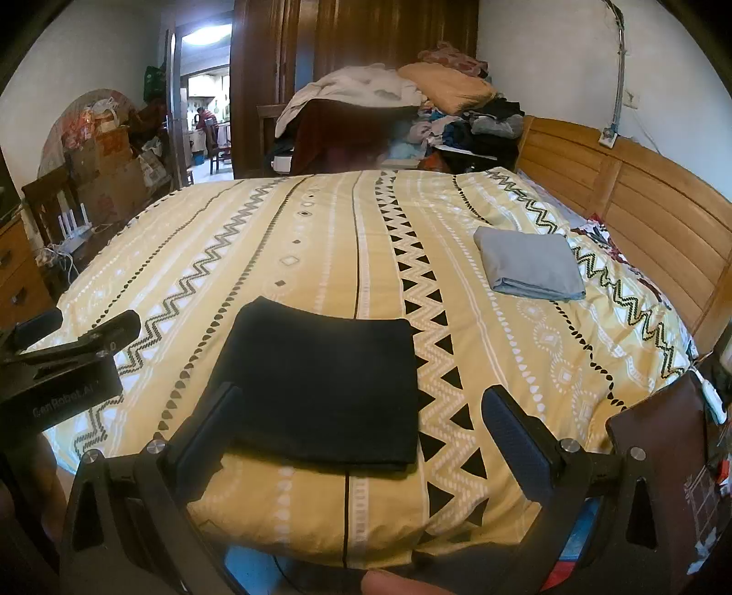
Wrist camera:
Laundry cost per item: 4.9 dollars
At what distance from the camera does the surface at 405,459 appear, in cm?
27.8 cm
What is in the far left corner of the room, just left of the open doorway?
It is a cluttered pile of boxes and bags.
what is distance of the bed @ 320,238 to the camera
(Unit: cm)
72.7 cm
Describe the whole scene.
This is a lived-in bedroom seen from a gripper camera, with a large bed filling most of the view and folded fabric laid out on it. Clothes and bedding are heaped beyond the bed in front of a dark wooden wardrobe, and a doorway on the left opens to a brightly lit room. A wooden headboard runs along the right side.
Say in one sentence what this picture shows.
A gripper is held over a bed with a yellow patterned cover, on which a folded black cloth and a folded grey cloth are lying.
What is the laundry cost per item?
The laundry cost is 4.9 dollars per item.
